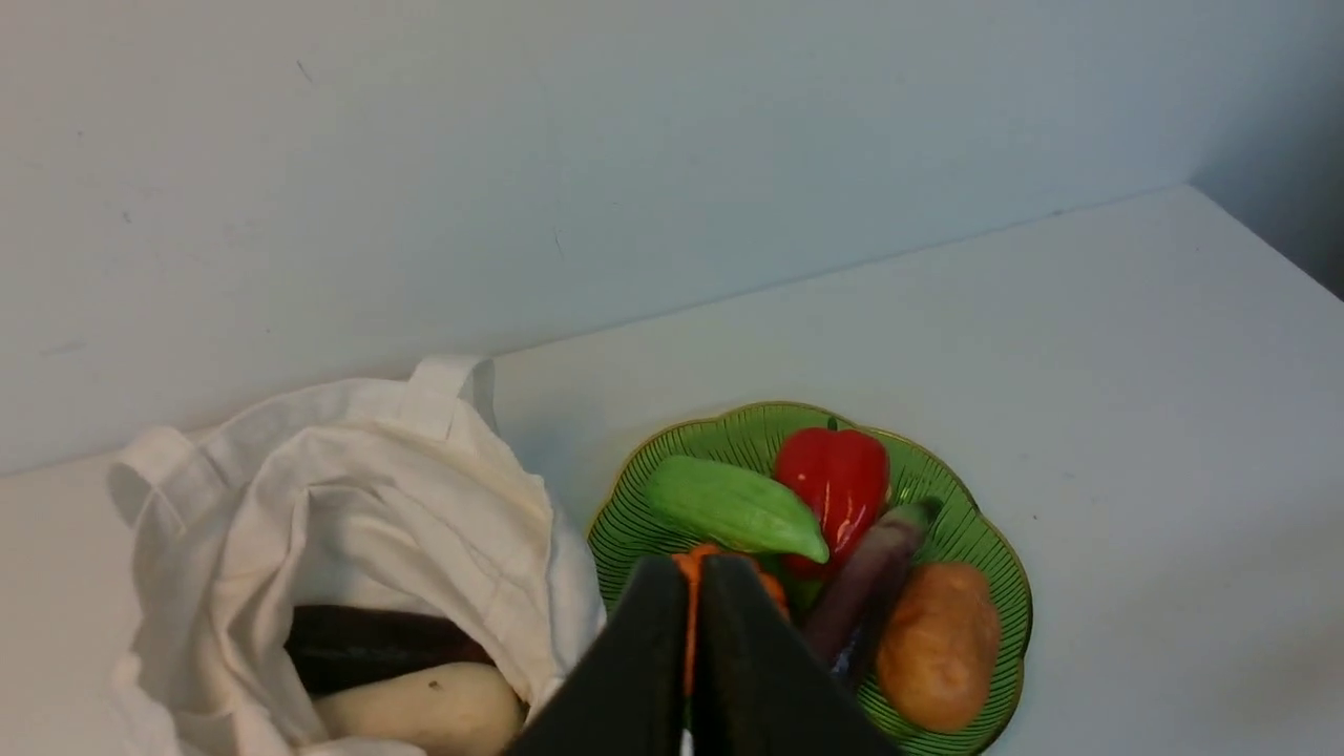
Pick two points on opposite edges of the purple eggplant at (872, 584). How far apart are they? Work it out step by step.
True size ≈ 3.3 cm
Edges: (841, 571), (899, 596)
Size in the image = √((899 - 841)² + (596 - 571)²) = 63 px
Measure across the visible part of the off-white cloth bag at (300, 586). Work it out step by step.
True size ≈ 16.8 cm
Edges: (139, 626), (568, 520)
Size in the image = √((568 - 139)² + (626 - 520)²) = 442 px
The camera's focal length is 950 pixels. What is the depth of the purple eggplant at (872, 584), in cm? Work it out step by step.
Depth = focal length · true size / size in the image = 950 · 3.3 / 63 = 49.8 cm
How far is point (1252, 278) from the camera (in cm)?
83.4
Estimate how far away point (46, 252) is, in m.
0.491
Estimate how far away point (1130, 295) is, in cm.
80.0
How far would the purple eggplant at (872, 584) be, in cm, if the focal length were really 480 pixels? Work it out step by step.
Depth = focal length · true size / size in the image = 480 · 3.3 / 63 = 25.1 cm
